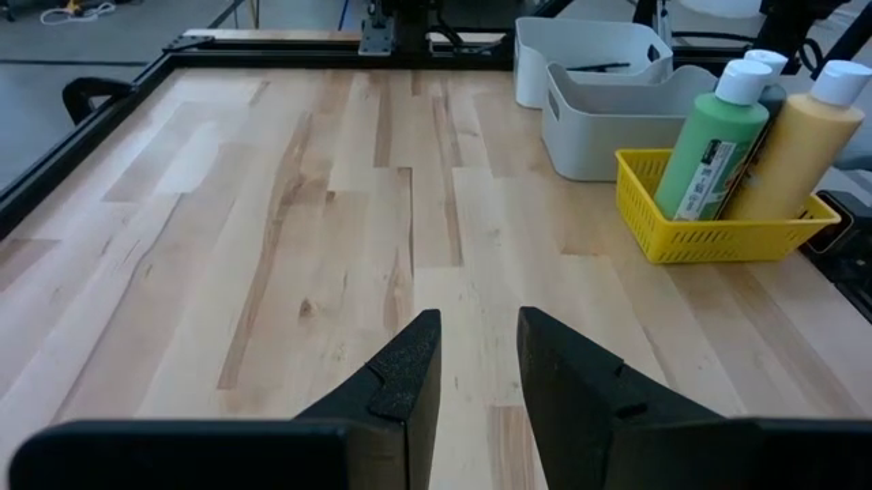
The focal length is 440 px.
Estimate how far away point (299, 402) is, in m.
0.29
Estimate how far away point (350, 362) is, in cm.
31.0
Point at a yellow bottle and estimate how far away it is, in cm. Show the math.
Position in the image: (799, 143)
Edge pixels: (772, 127), (829, 165)
Size in the image = sqrt((829 - 772)^2 + (165 - 127)^2) = 69 px
Actual size ≈ 4.9 cm
Depth = focal length * actual size / size in the image = 440 * 4.9 / 69 = 31.2 cm
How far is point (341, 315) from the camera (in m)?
0.34
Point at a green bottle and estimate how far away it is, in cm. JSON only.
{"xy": [709, 143], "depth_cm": 31.4}
